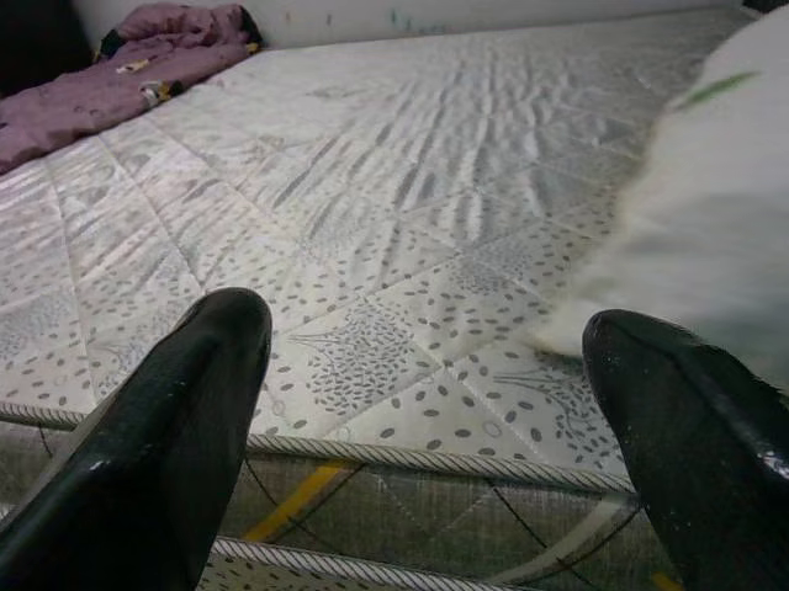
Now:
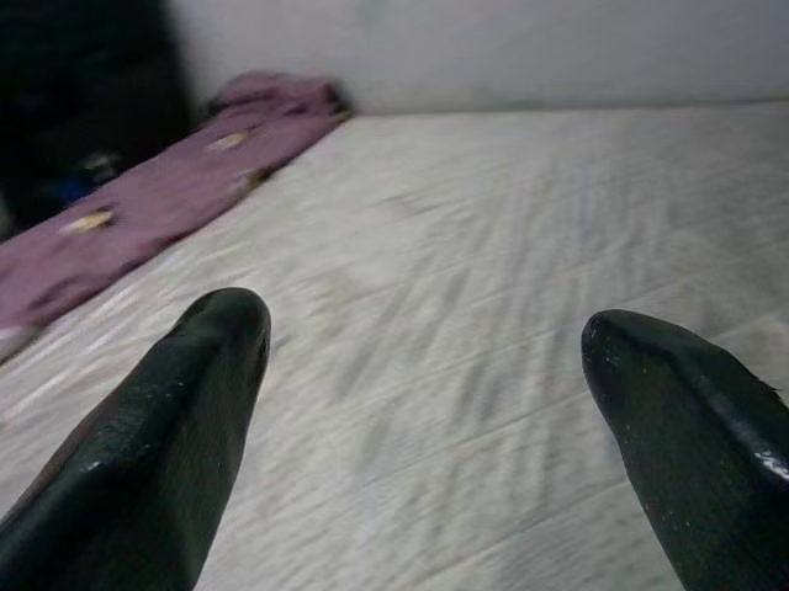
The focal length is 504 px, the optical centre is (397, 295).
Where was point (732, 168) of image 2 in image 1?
[618, 53]
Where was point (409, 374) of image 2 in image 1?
[343, 184]
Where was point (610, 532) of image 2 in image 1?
[542, 244]
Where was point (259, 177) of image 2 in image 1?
[168, 92]
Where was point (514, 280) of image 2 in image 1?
[436, 125]
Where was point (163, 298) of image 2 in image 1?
[72, 173]
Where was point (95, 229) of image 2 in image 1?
out of view
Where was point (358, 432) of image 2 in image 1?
[296, 221]
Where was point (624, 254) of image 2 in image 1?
[533, 104]
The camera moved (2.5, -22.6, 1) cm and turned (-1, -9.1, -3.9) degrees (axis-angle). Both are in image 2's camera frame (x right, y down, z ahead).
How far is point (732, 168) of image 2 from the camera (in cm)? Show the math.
Match in image 1: (618, 53)
Lens distortion: small
Corrected for the turn = (618, 53) rotated by (1, 9.1, 3.9) degrees = (743, 39)
Disparity in y = 39 − 168 = -129 px
Pixels from centre = 39 − 295 = -256 px
Depth = (focal length × move down − pixels from centre × move ahead) ÷ disparity = (504 × (-22.6) − (-256) × 1) ÷ (-129) = (-11390.4 − (-256)) ÷ (-129) = -11134.4 ÷ (-129) = 86.3 cm
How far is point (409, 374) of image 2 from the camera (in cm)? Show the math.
Match in image 1: (343, 184)
Lens distortion: small
Corrected for the turn = (343, 184) rotated by (1, 9.1, 3.9) degrees = (431, 174)
Disparity in y = 174 − 374 = -200 px
Pixels from centre = 174 − 295 = -121 px
Depth = (focal length × move down − pixels from centre × move ahead) ÷ disparity = (504 × (-22.6) − (-121) × 1) ÷ (-200) = (-11390.4 − (-121)) ÷ (-200) = -11269.4 ÷ (-200) = 56.3 cm
